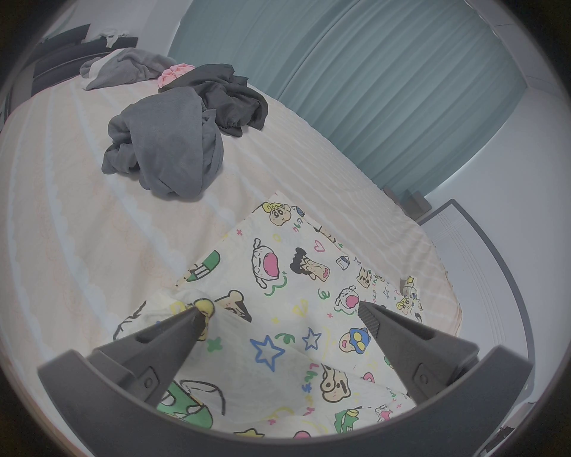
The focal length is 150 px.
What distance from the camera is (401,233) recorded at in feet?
1.994

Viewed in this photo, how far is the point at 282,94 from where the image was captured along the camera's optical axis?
1081 mm

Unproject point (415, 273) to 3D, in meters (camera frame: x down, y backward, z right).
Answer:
(0.163, -0.442, 0.474)

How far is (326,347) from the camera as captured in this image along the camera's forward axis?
142 mm

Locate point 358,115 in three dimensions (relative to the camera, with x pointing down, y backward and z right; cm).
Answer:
(-95.1, -104.4, 61.6)

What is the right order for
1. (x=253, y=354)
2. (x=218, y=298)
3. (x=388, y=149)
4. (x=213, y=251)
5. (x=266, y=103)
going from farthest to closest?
(x=388, y=149) → (x=266, y=103) → (x=213, y=251) → (x=218, y=298) → (x=253, y=354)

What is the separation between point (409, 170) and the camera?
1.175m

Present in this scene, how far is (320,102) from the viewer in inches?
41.76

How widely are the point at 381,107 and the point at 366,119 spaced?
166mm

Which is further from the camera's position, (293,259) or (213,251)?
(293,259)

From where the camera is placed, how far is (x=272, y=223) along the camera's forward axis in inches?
8.23

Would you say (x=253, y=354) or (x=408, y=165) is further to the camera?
(x=408, y=165)

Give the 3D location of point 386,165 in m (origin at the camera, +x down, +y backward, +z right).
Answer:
(-0.592, -1.230, 0.954)

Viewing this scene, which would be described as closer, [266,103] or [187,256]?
[187,256]

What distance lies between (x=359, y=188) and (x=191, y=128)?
0.676 metres

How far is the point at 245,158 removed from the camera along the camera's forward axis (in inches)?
10.63

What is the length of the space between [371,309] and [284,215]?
17.8 cm

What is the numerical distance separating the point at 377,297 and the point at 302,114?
4.785 ft

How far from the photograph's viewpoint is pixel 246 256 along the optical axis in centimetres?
15.9

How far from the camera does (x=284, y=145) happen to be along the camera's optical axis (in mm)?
426

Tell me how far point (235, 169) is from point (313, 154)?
1.275 ft

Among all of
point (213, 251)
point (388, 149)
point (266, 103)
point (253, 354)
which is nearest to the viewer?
point (253, 354)

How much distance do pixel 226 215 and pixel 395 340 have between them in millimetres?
184
